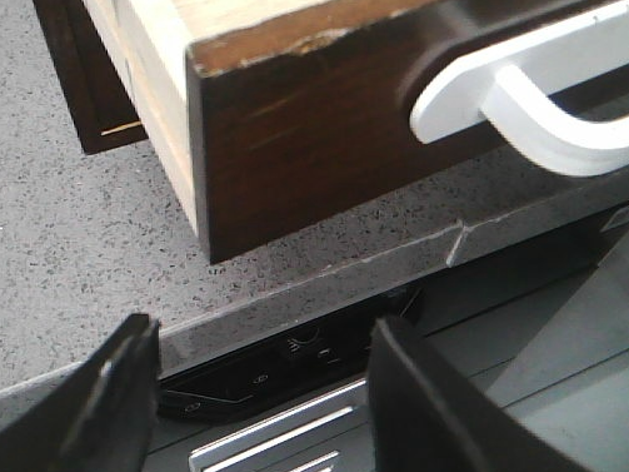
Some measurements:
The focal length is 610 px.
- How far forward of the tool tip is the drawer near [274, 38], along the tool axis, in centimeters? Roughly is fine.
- about 3 cm
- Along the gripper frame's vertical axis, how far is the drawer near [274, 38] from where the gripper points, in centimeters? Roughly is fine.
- up: 6 cm
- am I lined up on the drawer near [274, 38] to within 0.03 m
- no
